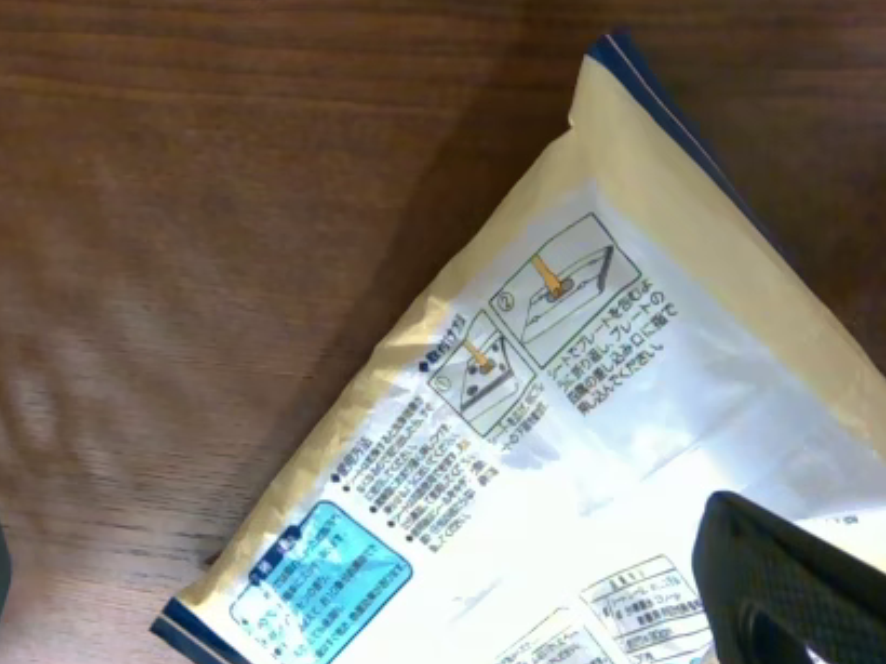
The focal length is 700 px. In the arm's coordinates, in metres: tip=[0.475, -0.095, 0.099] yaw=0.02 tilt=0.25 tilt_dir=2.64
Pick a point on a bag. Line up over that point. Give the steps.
Bag: pixel (616, 373)
Where the gripper would land: (426, 315)
Error right in the image ~ 0.041 m
Error up in the image ~ 0.003 m
Image right, in the arm's axes = (cos(yaw), sin(yaw)) = (cos(0.02), sin(0.02)) = (1.000, 0.020)
Image up, in the arm's axes = (-sin(yaw), cos(yaw)) = (-0.020, 1.000)
Move = error right * image right + error up * image up = 0.041 * (1.000, 0.020) + 0.003 * (-0.020, 1.000) = (0.041, 0.004) m
Target = tip + move = (0.475, -0.095) + (0.041, 0.004) = (0.516, -0.091) m
Length of the move = sqrt(0.041**2 + 0.004**2) = 0.041 m
Already lined up (within 0.02 m)? 0.041 >= 0.02, so no
